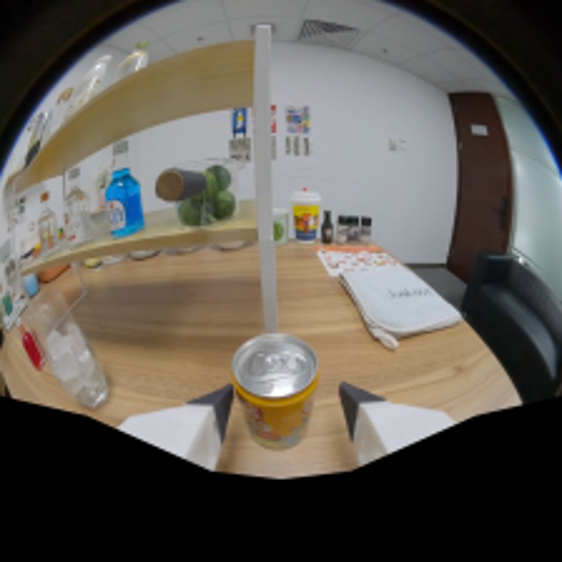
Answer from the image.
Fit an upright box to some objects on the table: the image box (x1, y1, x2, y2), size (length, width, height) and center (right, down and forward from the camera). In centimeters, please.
1. yellow beverage can: [233, 334, 319, 449]; [5.1, 4.9, 9.4]; [-0.3, 9.2, 14.5] cm

